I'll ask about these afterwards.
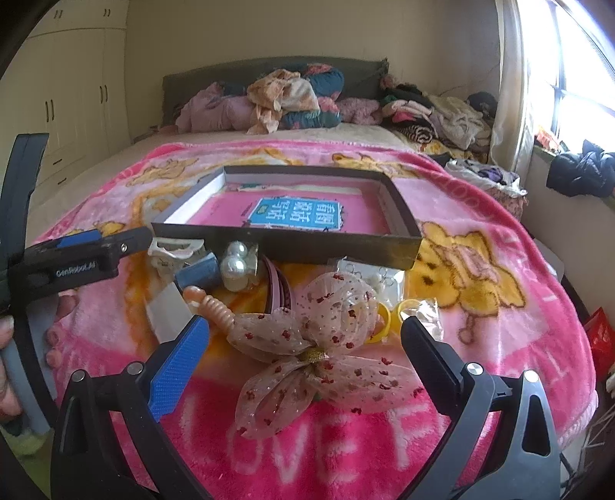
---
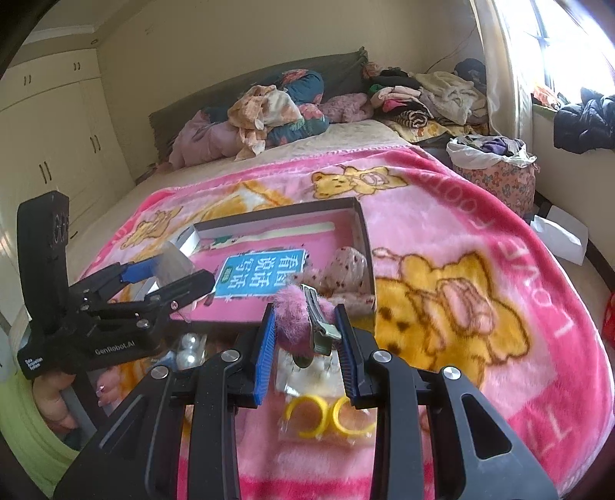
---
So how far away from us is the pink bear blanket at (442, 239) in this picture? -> Around 0.284 metres.
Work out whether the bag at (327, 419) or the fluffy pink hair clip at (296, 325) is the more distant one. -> The bag.
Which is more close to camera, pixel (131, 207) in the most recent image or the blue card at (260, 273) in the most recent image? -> The blue card at (260, 273) in the most recent image.
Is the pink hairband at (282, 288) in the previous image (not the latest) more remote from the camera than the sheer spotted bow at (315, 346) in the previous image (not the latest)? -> Yes.
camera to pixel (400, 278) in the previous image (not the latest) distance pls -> Around 0.207 metres.
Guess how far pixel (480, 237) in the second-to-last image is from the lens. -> Around 0.288 metres.
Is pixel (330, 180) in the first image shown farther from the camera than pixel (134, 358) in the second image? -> Yes.
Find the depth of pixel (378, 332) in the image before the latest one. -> Around 0.167 metres.
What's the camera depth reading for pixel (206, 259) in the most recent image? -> Around 0.364 metres.
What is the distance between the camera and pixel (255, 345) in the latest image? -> Around 0.083 metres.
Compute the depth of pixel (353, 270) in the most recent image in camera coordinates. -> Around 0.218 metres.
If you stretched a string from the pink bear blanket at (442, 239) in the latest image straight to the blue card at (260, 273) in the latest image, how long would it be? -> Around 0.252 metres.
